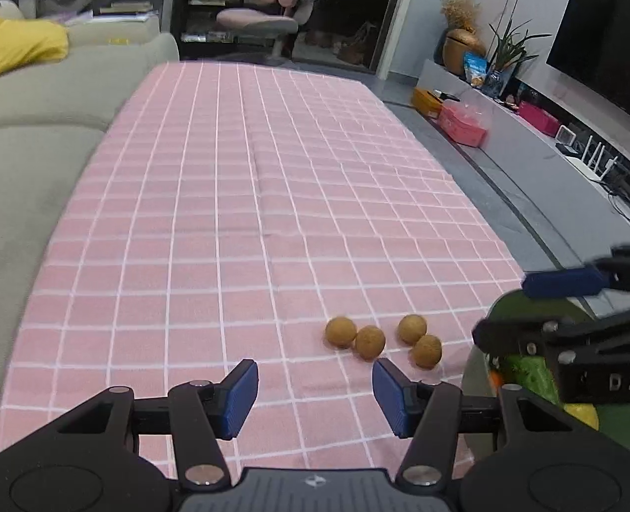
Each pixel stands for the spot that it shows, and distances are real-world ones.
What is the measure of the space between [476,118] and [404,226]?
6.299 ft

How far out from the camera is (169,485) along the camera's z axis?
53 millimetres

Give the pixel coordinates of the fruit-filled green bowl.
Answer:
(621, 424)

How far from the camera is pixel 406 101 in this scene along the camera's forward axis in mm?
2399

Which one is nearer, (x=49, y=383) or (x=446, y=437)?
(x=446, y=437)

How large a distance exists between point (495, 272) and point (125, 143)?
1.846 feet

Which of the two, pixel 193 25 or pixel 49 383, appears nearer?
pixel 49 383

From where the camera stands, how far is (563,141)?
1.616 metres

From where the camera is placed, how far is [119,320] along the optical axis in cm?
28.4

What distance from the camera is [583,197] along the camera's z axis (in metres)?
1.317

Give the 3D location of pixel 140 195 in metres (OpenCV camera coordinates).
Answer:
(-0.212, -0.075, 0.412)

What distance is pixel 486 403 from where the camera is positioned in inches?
3.49

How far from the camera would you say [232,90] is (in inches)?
28.84

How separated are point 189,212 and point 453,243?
33.0cm

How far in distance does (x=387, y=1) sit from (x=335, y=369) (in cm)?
348.1

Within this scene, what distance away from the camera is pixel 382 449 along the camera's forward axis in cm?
24.7

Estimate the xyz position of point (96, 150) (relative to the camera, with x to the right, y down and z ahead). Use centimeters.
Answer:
(-33.8, -16.8, 48.7)

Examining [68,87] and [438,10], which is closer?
[68,87]
